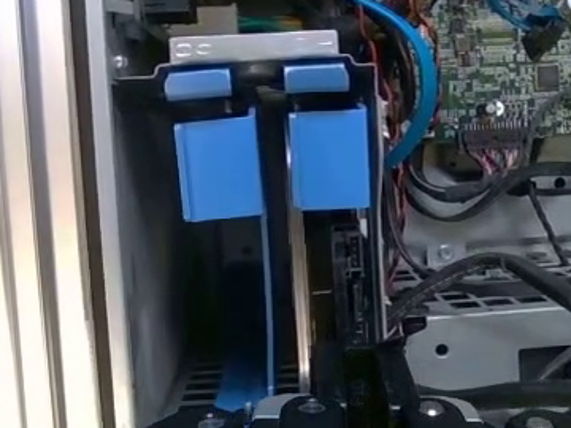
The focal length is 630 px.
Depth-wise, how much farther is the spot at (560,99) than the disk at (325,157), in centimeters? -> Around 13.7 centimetres.
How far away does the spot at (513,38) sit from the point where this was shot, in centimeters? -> Around 29.6 centimetres.
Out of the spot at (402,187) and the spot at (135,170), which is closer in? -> The spot at (135,170).
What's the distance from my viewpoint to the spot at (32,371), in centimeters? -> Around 31.7 centimetres.
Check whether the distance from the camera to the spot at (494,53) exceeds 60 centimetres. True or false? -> False.
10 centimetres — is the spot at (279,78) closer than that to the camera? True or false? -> False.
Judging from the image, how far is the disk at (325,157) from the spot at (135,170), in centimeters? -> Around 5.4 centimetres.
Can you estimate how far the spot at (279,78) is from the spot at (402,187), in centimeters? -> Around 15.2 centimetres.
